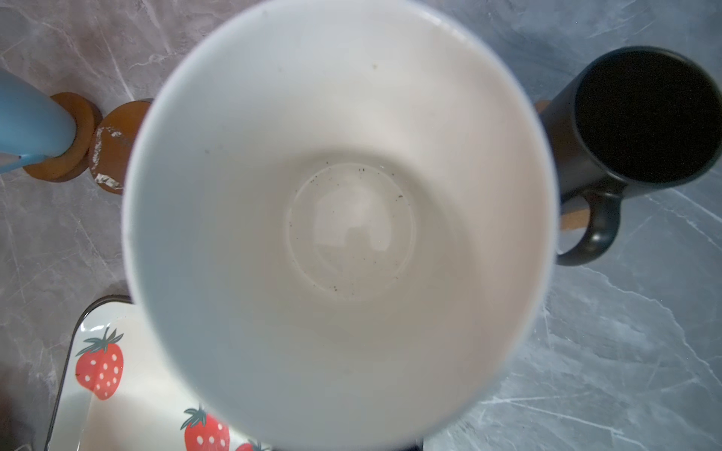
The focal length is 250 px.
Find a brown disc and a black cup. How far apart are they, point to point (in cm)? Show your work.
Brown disc: at (111, 146), depth ≈ 30.1 cm
Black cup: at (633, 123), depth ≈ 18.1 cm
Offset in the image plane ≈ 48.8 cm
Depth offset = 30.1 - 18.1 = 12.0 cm
Straight-line distance = √(offset in the image plane² + depth offset²) = √(48.8² + 12.0²) = 50.3 cm
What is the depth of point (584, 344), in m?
0.219
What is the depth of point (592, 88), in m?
0.173
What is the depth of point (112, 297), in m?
0.263
